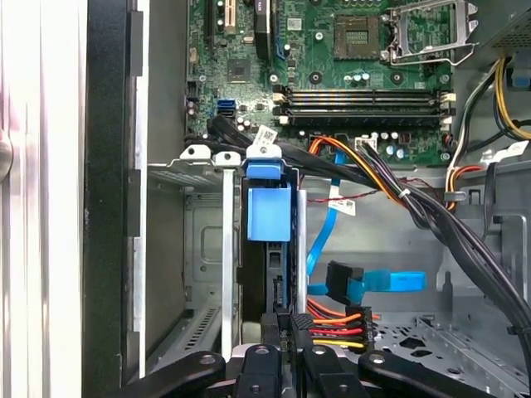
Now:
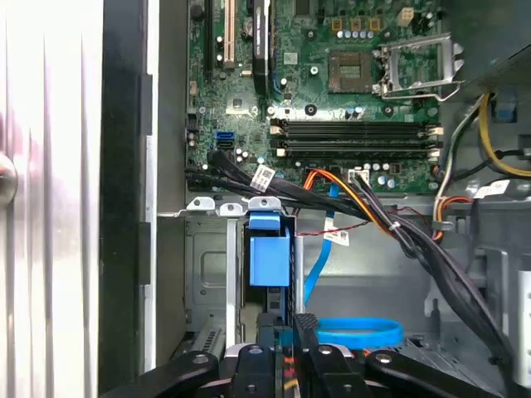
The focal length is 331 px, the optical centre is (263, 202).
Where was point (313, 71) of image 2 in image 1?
[318, 37]
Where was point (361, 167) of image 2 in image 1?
[368, 136]
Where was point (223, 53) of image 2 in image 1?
[224, 18]
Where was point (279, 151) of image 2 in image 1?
[282, 118]
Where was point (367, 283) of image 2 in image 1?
[374, 260]
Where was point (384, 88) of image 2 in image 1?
[393, 54]
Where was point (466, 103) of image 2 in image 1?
[480, 70]
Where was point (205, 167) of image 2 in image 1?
[205, 136]
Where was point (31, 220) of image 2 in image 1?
[26, 196]
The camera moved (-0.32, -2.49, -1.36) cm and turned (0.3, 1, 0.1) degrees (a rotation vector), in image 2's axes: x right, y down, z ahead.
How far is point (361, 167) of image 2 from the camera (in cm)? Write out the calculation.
Match in image 1: (368, 136)
Lens distortion: small
Corrected for the turn = (368, 136) rotated by (-0.3, -1, -0.1) degrees = (361, 138)
Shift in y = 138 - 167 = -29 px
Pixels from centre = 138 - 202 = -64 px
Depth = (focal length * move down - pixels from centre * move ahead) / shift = (331 * (-2.49) - (-64) * (-1.36)) / (-29) = (-824.19 - 87.04) / (-29) = -911.23 / (-29) = 31.4 cm
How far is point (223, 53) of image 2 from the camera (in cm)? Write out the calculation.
Match in image 1: (224, 18)
Lens distortion: small
Corrected for the turn = (224, 18) rotated by (-0.3, -1, -0.1) degrees = (218, 20)
Shift in y = 20 - 53 = -33 px
Pixels from centre = 20 - 202 = -182 px
Depth = (focal length * move down - pixels from centre * move ahead) / shift = (331 * (-2.49) - (-182) * (-1.36)) / (-33) = (-824.19 - 247.52) / (-33) = -1071.71 / (-33) = 32.5 cm
